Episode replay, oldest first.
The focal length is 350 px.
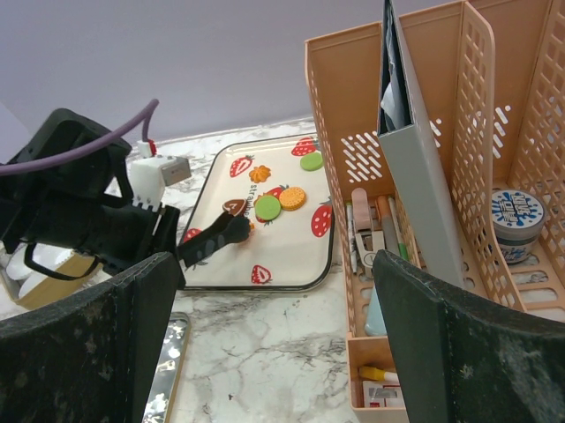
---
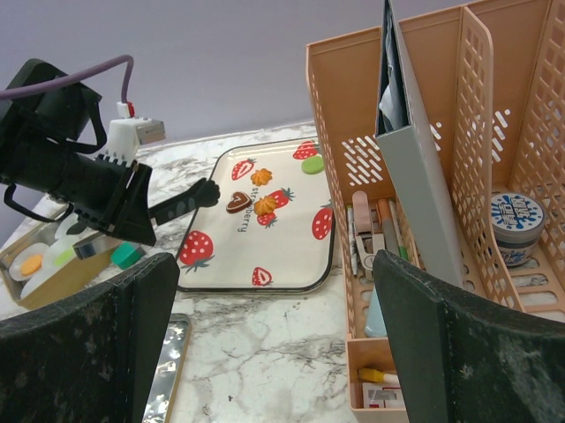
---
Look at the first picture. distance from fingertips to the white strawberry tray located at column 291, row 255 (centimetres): 38.1
